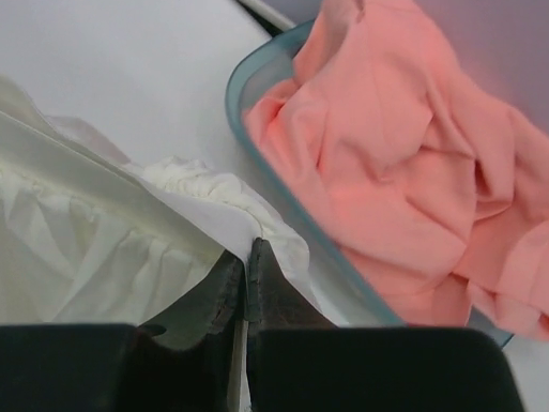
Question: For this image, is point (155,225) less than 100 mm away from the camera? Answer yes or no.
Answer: No

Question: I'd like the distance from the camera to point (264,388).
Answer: Its depth is about 3.1 cm.

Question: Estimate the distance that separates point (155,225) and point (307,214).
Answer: I get 20.5 cm.

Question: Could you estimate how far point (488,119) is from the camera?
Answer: Looks like 42.0 cm.

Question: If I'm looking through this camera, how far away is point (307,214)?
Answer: Roughly 38.4 cm.

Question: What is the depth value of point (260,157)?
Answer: Roughly 38.9 cm from the viewpoint.

